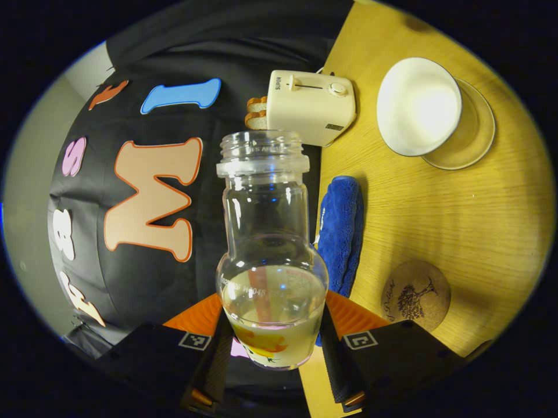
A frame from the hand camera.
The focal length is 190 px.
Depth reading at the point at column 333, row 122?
30.0cm
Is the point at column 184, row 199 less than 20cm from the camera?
no
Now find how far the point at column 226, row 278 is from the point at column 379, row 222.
20.7cm
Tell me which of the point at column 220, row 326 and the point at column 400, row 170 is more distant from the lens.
the point at column 400, row 170
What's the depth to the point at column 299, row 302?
8.6cm
